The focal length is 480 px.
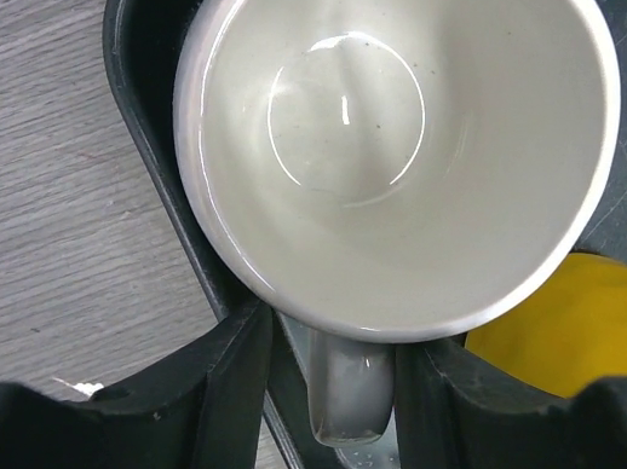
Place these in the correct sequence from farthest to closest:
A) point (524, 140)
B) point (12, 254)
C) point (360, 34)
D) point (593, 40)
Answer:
1. point (12, 254)
2. point (360, 34)
3. point (524, 140)
4. point (593, 40)

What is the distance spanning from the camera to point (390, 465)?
0.211 m

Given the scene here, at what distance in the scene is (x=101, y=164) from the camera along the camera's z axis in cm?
16.5

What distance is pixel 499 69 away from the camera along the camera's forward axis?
0.359 ft

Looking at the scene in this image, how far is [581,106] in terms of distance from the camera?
94 mm

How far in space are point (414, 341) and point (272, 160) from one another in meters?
0.074

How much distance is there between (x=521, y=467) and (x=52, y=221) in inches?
6.64

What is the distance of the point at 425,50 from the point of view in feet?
0.418

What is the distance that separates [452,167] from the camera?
13.1cm

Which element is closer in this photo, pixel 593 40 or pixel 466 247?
pixel 593 40

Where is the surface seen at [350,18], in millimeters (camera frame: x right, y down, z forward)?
(10, -58, 128)

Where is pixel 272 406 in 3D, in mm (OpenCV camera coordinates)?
(-15, 63, 171)

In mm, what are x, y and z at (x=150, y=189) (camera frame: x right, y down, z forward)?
(-57, -16, 169)

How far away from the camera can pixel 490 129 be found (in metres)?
0.118

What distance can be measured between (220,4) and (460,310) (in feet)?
0.245

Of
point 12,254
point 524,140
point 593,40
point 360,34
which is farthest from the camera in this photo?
point 12,254

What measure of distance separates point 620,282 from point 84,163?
0.601 ft

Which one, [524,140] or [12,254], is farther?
[12,254]

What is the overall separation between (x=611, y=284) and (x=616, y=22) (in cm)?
9.1

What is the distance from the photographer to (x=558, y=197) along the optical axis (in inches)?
3.89

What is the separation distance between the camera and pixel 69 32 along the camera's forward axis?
152mm

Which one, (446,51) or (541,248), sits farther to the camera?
(446,51)

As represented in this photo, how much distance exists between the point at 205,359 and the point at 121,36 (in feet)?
0.305
